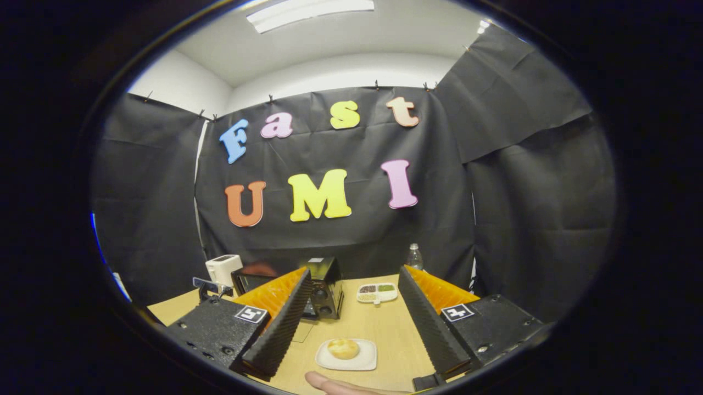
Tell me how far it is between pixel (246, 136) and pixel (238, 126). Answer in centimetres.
about 17.5 centimeters
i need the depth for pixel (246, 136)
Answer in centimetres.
about 102.3 centimeters
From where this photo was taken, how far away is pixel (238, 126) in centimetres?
about 102.4 centimeters
